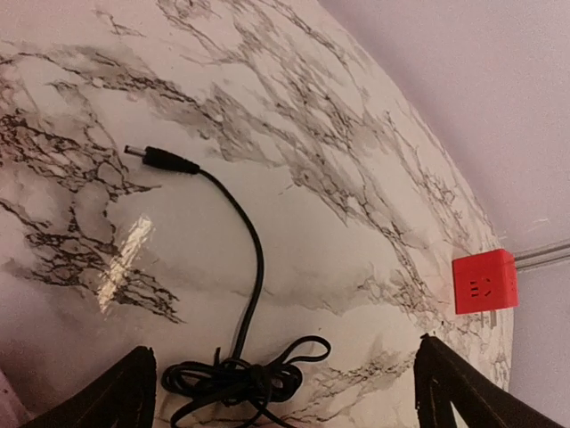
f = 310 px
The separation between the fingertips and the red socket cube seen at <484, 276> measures 10.0in.
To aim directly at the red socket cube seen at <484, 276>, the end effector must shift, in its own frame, down.
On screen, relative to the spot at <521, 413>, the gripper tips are higher.
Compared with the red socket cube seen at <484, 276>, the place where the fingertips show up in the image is lower.
